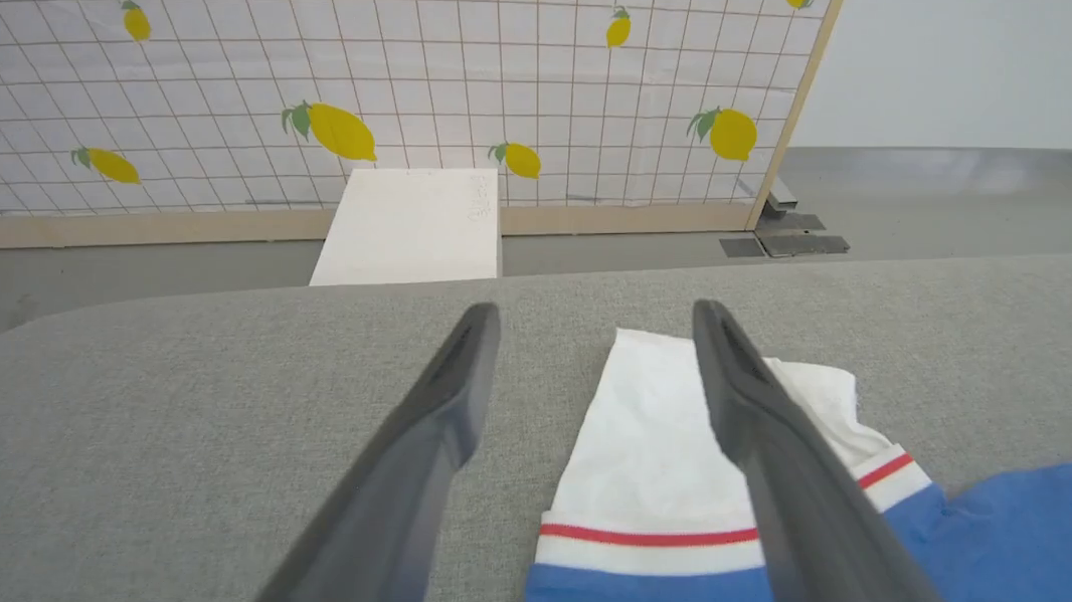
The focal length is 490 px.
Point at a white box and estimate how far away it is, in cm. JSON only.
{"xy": [408, 230], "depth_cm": 66.8}
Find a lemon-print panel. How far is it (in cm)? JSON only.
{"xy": [357, 70], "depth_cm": 64.8}
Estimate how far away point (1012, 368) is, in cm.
27.0
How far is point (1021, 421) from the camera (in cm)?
24.3
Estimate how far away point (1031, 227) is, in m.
1.018
